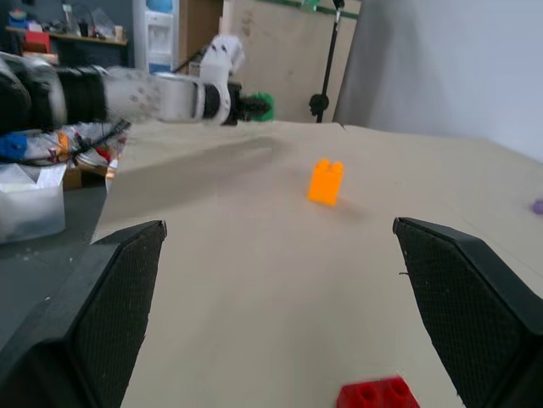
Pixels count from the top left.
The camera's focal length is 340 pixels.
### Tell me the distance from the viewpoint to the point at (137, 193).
I'd estimate 13.7 in.

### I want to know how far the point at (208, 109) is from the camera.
Its depth is about 17.6 in.

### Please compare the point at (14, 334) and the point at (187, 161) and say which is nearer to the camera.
Looks like the point at (14, 334).

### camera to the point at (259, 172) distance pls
17.5 in.

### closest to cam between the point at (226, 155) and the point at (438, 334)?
The point at (438, 334) is closest.

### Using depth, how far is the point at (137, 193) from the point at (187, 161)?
approx 4.2 in

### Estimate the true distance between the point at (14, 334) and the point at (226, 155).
About 17.1 in.

